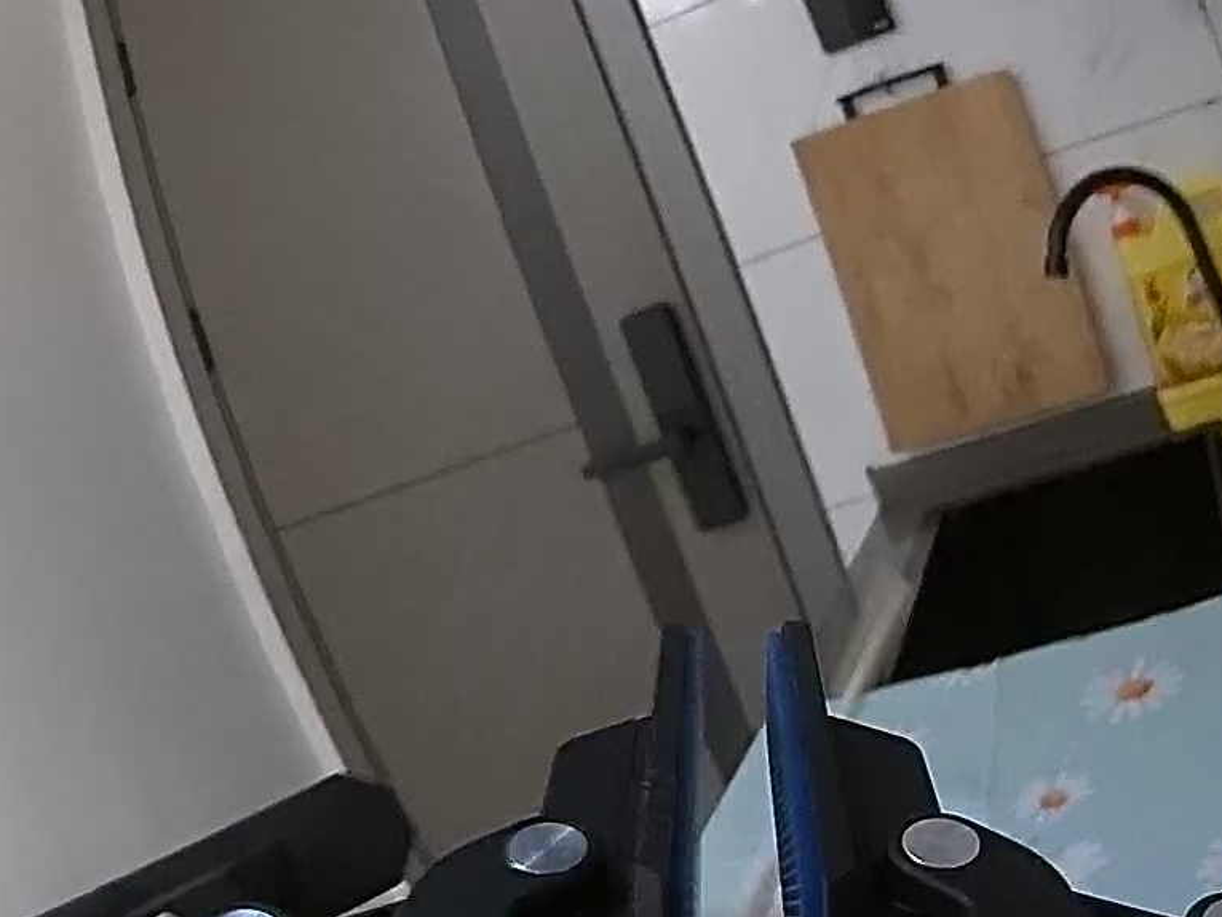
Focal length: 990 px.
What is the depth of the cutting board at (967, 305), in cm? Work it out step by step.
Real span ~ 36.3 cm
Opposite edges: (902, 103), (1005, 422)
Span in pixels = sqrt((1005 - 902)**2 + (422 - 103)**2) = 335 px
Distance from the camera = focal length * real span / span in pixels = 990 * 36.3 / 335 = 107.3 cm
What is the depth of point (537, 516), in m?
1.304
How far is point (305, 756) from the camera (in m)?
1.505
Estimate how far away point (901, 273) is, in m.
1.047
